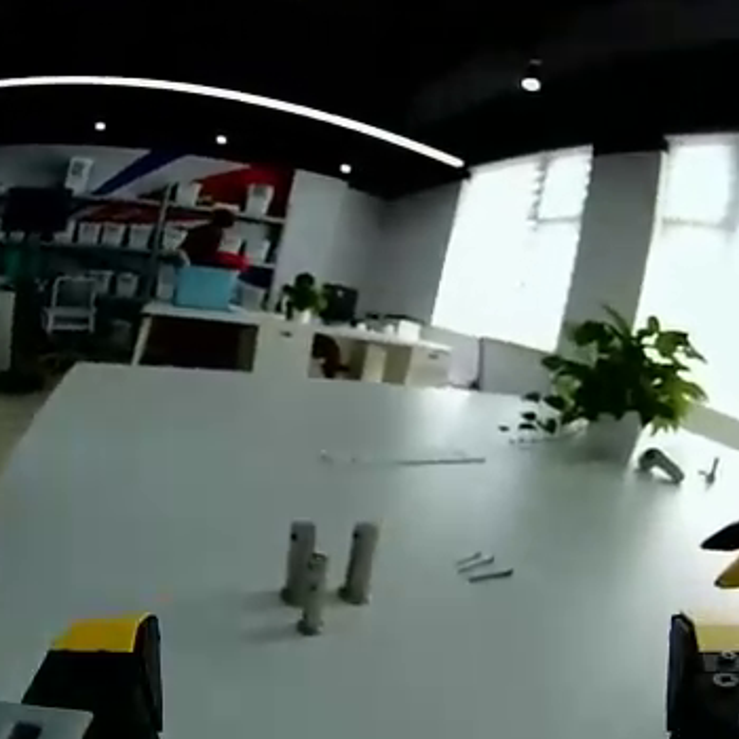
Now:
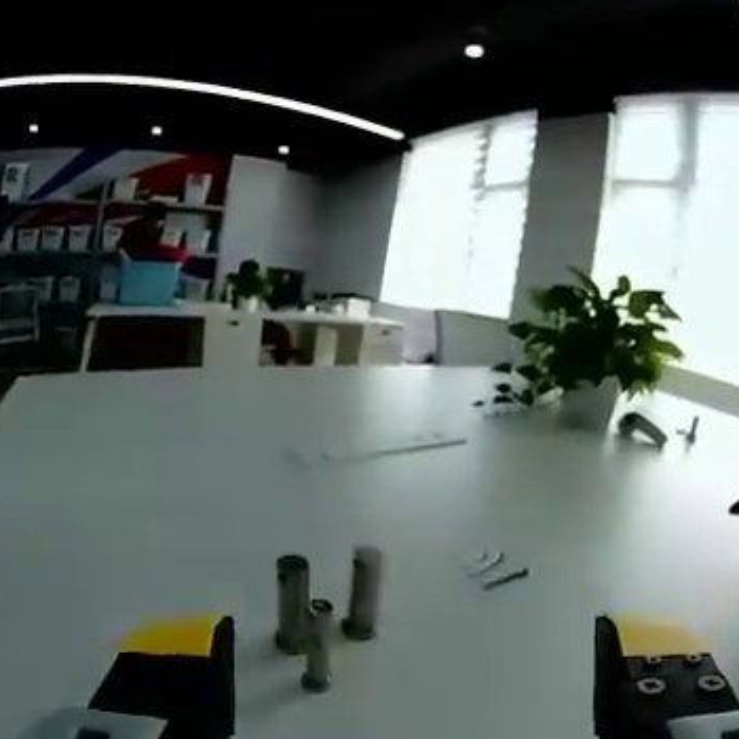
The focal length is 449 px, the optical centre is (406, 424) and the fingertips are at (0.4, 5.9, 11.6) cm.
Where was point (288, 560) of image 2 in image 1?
[299, 524]
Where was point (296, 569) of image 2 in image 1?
[305, 530]
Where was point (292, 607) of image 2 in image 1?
[298, 562]
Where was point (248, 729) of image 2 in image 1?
[242, 664]
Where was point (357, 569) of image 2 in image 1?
[355, 540]
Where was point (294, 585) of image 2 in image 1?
[301, 544]
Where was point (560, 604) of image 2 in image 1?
[541, 604]
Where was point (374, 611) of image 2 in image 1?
[367, 580]
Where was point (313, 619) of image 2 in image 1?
[311, 568]
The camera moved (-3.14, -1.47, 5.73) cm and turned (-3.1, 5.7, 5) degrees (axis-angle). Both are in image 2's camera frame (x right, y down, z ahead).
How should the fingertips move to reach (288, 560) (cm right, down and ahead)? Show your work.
In image 1: (299, 524)
Lens distortion: small
Without the rotation = (299, 524) rotated by (3.1, -5.7, -5) degrees = (260, 512)
Disparity in y = 512 - 560 = -48 px
Pixels from centre = 512 - 424 = 88 px
Depth = (focal length * move down - pixels from centre * move ahead) / disparity = (449 * (-1.47) - 88 * 5.73) / (-48) = (-660.03 - 504.24) / (-48) = -1164.27 / (-48) = 24.3 cm
Right of the camera: about -6.8 cm
Down from the camera: about 7.8 cm
Offset = (right, down, depth) - fingertips = (-6.8, 7.8, 24.3) - (0.4, 5.9, 11.6) = (-7.2, 1.9, 12.7) cm
Is that point where the fingertips would close? no
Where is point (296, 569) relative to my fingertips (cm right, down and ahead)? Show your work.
In image 1: (305, 530)
Lens distortion: small
Without the rotation = (305, 530) rotated by (3.1, -5.7, -5) degrees = (267, 518)
Disparity in y = 518 - 569 = -51 px
Pixels from centre = 518 - 424 = 94 px
Depth = (focal length * move down - pixels from centre * move ahead) / disparity = (449 * (-1.47) - 94 * 5.73) / (-51) = (-660.03 - 538.62) / (-51) = -1198.65 / (-51) = 23.5 cm
Right of the camera: about -6.1 cm
Down from the camera: about 8.1 cm
Offset = (right, down, depth) - fingertips = (-6.1, 8.1, 23.5) - (0.4, 5.9, 11.6) = (-6.5, 2.2, 11.9) cm
Is that point where the fingertips would close? no
